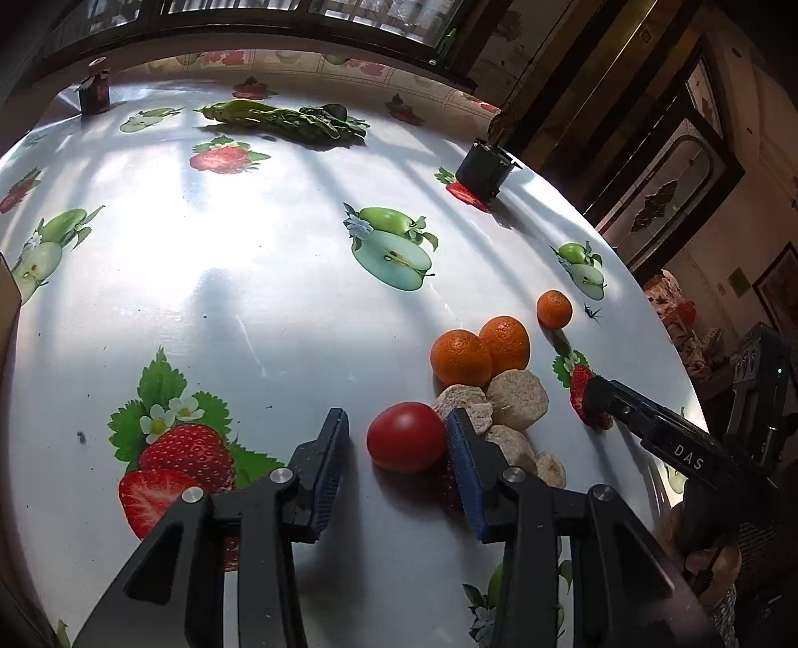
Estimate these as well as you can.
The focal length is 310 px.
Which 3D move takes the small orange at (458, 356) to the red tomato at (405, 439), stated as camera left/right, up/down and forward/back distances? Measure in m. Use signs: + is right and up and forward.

(-0.026, -0.029, -0.033)

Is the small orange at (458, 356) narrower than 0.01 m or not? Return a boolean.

false

